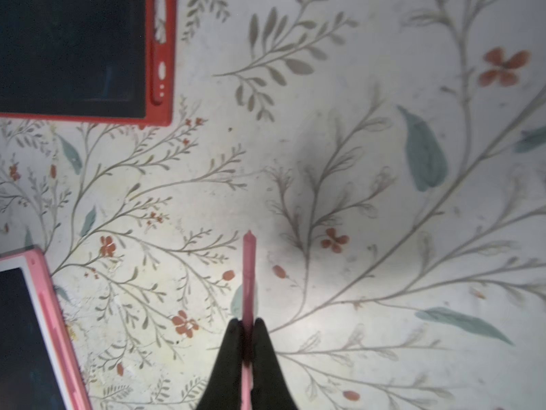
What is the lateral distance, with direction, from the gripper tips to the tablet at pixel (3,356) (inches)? left: 9.7
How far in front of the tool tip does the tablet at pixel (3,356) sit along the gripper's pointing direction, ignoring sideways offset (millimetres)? 75
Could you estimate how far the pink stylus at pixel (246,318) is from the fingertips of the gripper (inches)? 0.4
